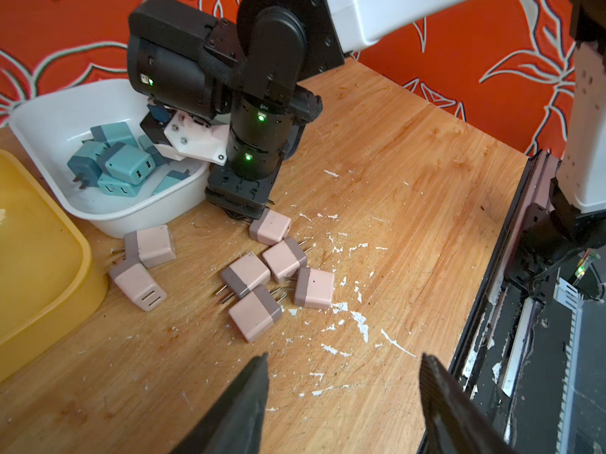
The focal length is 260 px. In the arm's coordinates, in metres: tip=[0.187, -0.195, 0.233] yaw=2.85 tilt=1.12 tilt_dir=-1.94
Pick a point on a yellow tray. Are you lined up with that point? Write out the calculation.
Yellow tray: pixel (35, 280)
Spot straight below the gripper: (306, 407)
Error right in the picture ≈ -0.307 m
Error up in the picture ≈ 0.106 m
Picture right, in the arm's axes = (cos(yaw), sin(yaw)) = (cos(2.85), sin(2.85)) = (-0.958, 0.287)
Picture up, in the arm's axes = (-sin(yaw), cos(yaw)) = (-0.287, -0.958)
Move = error right * picture right + error up * picture up = -0.307 * (-0.958, 0.287) + 0.106 * (-0.287, -0.958) = (0.264, -0.190) m
New position = tip + move = (0.187, -0.195) + (0.264, -0.190) = (0.451, -0.385) m
Length of the move = sqrt(0.264^2 + (-0.190)^2) = 0.325 m
Lined up (within 0.02 m)? 0.325 >= 0.02, so no
